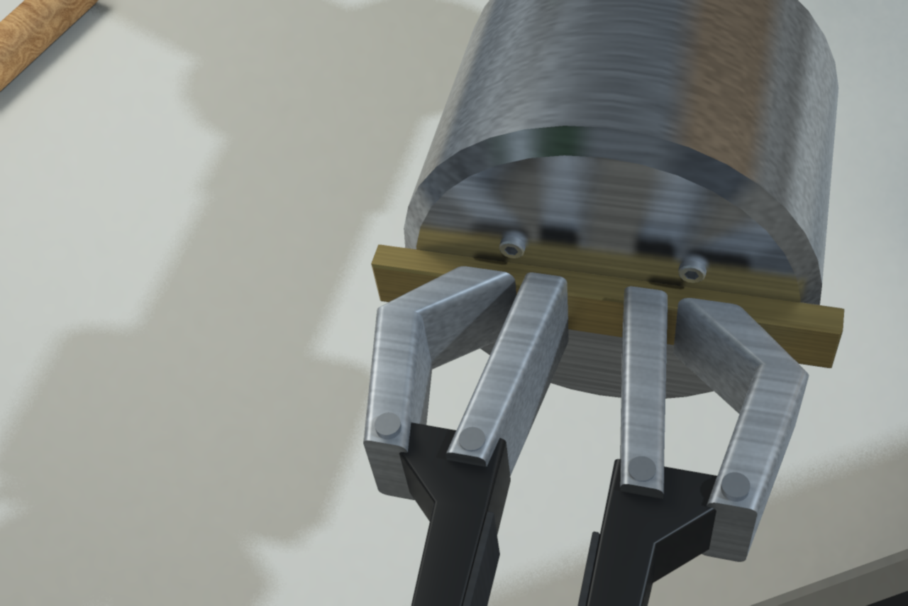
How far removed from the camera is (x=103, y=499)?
423 mm

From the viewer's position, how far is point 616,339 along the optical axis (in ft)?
0.77

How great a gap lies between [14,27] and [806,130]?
1.604 ft

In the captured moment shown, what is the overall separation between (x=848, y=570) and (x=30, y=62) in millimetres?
477

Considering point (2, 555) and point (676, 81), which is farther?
point (2, 555)

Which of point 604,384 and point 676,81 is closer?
point 676,81

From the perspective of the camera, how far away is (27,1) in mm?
595

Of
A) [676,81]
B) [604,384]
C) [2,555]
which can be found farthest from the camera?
[2,555]

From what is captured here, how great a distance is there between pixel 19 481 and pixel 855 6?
0.39m

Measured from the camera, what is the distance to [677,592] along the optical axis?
34.5 centimetres

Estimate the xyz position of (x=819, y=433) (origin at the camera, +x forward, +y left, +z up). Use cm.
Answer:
(36.3, -11.7, -4.2)

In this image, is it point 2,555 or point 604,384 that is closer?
point 604,384

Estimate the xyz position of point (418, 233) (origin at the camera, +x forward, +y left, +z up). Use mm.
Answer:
(222, 7, 14)

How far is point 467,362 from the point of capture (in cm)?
41.6

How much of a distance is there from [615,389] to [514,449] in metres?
0.05

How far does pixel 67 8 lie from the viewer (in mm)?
600

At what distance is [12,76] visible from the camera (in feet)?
1.94

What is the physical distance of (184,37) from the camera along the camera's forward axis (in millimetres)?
583

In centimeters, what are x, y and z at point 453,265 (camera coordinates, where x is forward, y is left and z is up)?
(22.2, 0.0, 0.7)

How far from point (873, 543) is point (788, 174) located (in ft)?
0.59

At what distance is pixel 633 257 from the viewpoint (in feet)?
0.69

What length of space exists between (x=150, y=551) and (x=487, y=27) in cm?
25.3

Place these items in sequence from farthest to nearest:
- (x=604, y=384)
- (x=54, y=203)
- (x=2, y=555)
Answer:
(x=54, y=203) → (x=2, y=555) → (x=604, y=384)
